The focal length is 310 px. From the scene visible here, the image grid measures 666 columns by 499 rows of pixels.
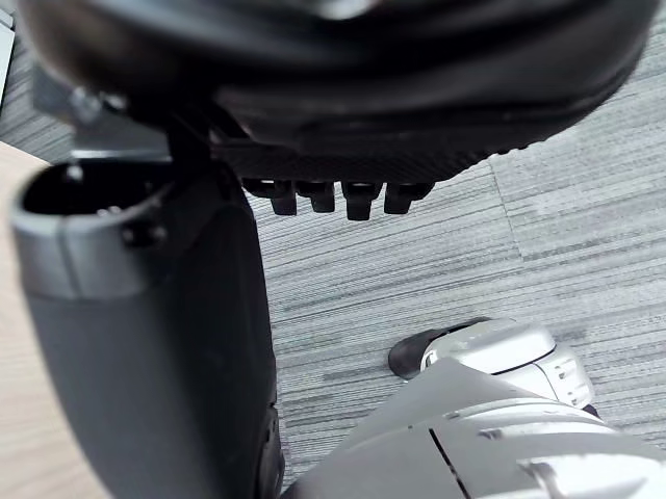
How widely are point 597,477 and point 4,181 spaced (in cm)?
52.4

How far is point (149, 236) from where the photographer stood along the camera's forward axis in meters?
0.041

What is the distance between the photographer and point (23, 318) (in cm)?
33.0

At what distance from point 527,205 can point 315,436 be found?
0.556 meters

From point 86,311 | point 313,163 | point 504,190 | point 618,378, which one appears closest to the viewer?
point 86,311

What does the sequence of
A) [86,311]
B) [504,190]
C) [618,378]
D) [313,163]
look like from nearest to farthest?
[86,311], [313,163], [618,378], [504,190]

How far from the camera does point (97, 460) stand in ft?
0.150

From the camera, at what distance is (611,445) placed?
3.21 inches

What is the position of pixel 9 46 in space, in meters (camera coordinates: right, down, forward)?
(-1.188, -0.736, 1.079)

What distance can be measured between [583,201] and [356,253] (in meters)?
0.386

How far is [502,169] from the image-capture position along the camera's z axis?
22.18 inches

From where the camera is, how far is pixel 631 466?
7.6 cm

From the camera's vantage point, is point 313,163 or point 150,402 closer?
point 150,402

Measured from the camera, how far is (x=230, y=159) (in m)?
0.061

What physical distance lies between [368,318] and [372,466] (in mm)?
512

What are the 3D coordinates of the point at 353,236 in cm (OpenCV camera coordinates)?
(2.7, -2.9, 62.0)

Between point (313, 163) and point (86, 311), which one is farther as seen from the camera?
point (313, 163)

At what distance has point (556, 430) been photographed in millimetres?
87

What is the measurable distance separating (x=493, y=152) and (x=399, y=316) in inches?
20.80

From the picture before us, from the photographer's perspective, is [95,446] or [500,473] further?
[500,473]

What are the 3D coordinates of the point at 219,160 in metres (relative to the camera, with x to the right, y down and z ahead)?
(-0.021, -0.016, 0.055)

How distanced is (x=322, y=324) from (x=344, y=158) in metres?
0.566

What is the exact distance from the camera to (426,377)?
15.0cm
